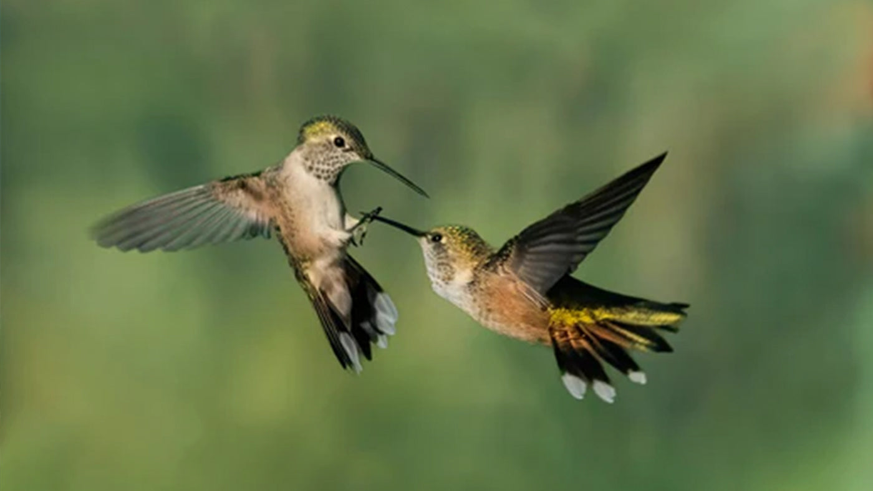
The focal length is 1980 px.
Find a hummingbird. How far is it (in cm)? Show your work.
Pixel: (294, 226)
Edge pixels: (126, 207), (396, 309)
Apparent size = √((396 - 126)² + (309 - 207)²) = 289 px
Physical size ≈ 7.2 cm
Distance = focal length · physical size / apparent size = 1980 · 7.2 / 289 = 49.3 cm
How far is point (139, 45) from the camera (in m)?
0.56
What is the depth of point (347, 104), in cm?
55.4
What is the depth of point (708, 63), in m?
0.55
